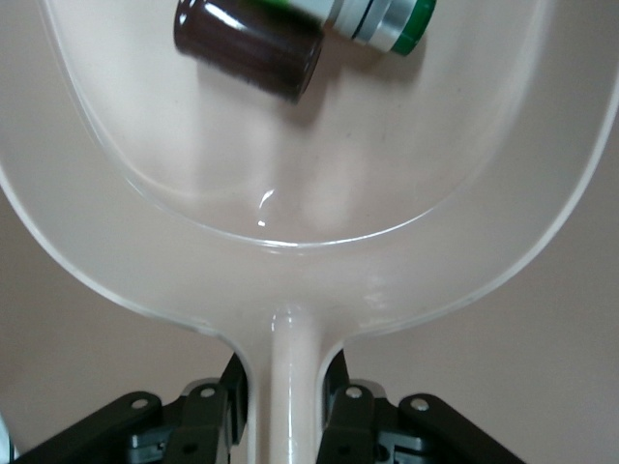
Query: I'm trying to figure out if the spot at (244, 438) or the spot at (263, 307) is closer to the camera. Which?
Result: the spot at (244, 438)
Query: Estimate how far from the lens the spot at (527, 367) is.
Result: around 44.6 cm
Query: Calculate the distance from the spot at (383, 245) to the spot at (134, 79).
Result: around 19.6 cm
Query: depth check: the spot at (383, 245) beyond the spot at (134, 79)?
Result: yep
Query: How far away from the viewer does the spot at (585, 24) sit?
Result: around 18.3 cm
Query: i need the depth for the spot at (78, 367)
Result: around 48.4 cm
